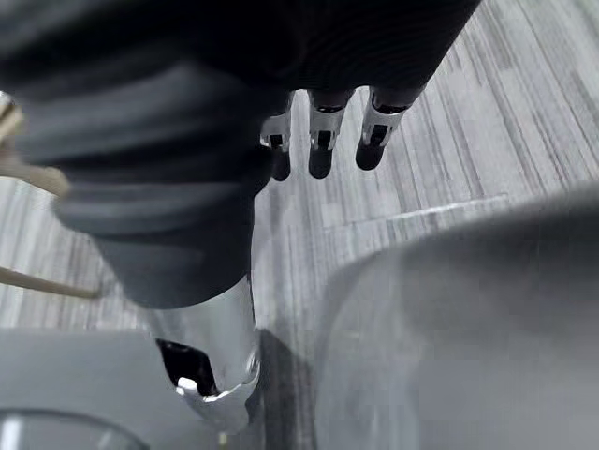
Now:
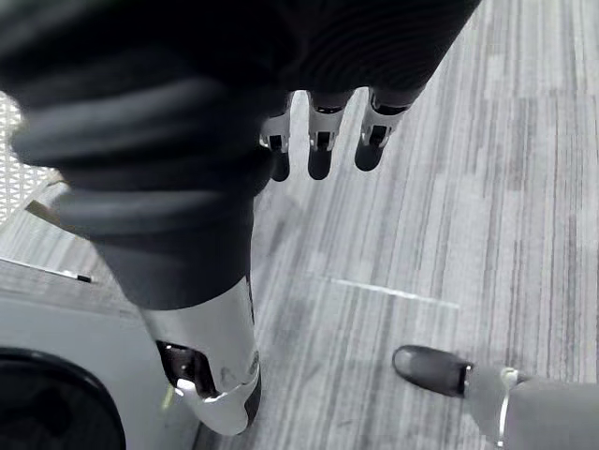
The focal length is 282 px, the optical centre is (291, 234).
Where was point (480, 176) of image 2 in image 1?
[469, 68]
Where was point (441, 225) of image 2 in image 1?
[450, 126]
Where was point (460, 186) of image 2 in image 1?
[452, 83]
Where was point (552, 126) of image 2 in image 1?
[513, 3]
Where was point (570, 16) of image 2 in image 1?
out of view
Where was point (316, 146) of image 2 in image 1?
on the gripper
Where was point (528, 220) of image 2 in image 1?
[534, 90]
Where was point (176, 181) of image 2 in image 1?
on the gripper
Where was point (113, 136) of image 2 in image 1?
on the gripper
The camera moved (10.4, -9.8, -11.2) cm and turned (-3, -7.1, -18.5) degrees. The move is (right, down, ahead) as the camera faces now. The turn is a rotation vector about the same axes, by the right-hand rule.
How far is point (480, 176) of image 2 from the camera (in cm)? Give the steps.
Same point in image 1: (469, 68)
Lens distortion: small
Without the rotation = (469, 68) rotated by (3, 7.1, 18.5) degrees = (583, 110)
Disparity in x = 583 - 480 = 103 px
Pixels from centre = 583 - 291 = 292 px
Depth = (focal length * move right - pixels from centre * move ahead) / disparity = (282 * 10.4 - 292 * (-11.2)) / 103 = (2932.8 - (-3270.4)) / 103 = 6203.2 / 103 = 60.2 cm
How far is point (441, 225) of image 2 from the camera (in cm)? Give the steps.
Same point in image 1: (450, 126)
Lens distortion: small
Without the rotation = (450, 126) rotated by (3, 7.1, 18.5) degrees = (535, 167)
Disparity in x = 535 - 441 = 94 px
Pixels from centre = 535 - 291 = 244 px
Depth = (focal length * move right - pixels from centre * move ahead) / disparity = (282 * 10.4 - 244 * (-11.2)) / 94 = (2932.8 - (-2732.8)) / 94 = 5665.6 / 94 = 60.3 cm
